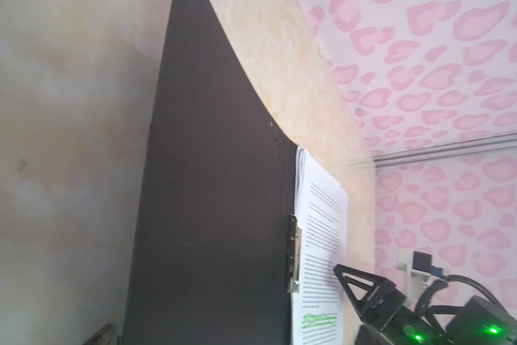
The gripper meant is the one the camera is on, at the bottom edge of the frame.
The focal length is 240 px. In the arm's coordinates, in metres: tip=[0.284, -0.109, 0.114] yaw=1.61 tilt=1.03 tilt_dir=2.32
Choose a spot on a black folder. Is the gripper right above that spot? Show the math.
Black folder: pixel (207, 336)
Where the gripper would land: (111, 298)
Error right in the picture ≈ 0.040 m
Error up in the picture ≈ -0.023 m
Picture right, in the arm's axes = (cos(yaw), sin(yaw)) = (cos(1.61), sin(1.61)) = (-0.039, 0.999)
Picture up, in the arm's axes = (-sin(yaw), cos(yaw)) = (-0.999, -0.039)
Move = error right × picture right + error up × picture up = 0.040 × (-0.039, 0.999) + (-0.023) × (-0.999, -0.039) = (0.021, 0.041) m
Goal = tip + move = (0.284, -0.109) + (0.021, 0.041) = (0.305, -0.068) m
Distance to move = √(0.021² + 0.041²) = 0.046 m
Lined up (within 0.02 m)? 0.046 ≥ 0.02, so no
